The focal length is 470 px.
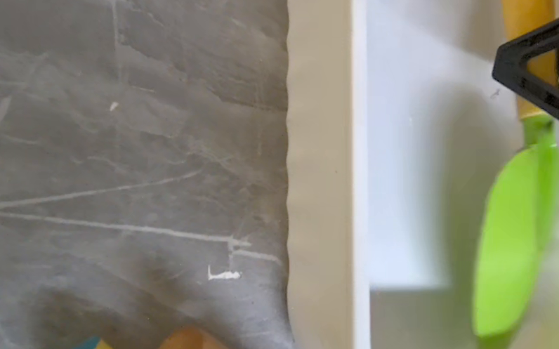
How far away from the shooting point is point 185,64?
17.9 cm

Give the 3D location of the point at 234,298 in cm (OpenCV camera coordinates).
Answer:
(-1.7, 4.5, 18.2)

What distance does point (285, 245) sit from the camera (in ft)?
0.633

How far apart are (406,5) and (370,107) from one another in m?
0.054

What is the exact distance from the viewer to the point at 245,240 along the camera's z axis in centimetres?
18.5

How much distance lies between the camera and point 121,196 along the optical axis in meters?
0.165

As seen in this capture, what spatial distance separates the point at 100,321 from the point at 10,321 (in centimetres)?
2.6

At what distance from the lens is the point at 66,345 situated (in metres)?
0.154

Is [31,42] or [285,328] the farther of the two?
[285,328]

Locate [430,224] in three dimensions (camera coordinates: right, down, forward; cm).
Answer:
(7.5, 2.3, 22.7)

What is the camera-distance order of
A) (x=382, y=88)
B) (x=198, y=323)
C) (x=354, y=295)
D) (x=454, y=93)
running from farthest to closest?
(x=454, y=93) → (x=382, y=88) → (x=198, y=323) → (x=354, y=295)

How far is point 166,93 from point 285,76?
2.02 inches

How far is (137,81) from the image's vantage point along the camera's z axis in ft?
0.557

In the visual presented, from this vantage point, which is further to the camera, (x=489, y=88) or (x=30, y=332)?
(x=489, y=88)

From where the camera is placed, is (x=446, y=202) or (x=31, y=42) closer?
(x=31, y=42)

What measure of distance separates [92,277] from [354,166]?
0.309 ft

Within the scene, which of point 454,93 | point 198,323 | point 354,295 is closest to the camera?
point 354,295

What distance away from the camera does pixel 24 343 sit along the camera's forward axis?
0.487 feet

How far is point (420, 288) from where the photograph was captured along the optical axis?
22.2cm

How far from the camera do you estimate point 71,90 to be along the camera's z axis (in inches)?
6.28

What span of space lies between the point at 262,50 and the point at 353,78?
7.0cm

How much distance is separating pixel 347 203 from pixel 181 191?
0.069 metres

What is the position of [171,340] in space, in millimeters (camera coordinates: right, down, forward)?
(-33, 48, 147)
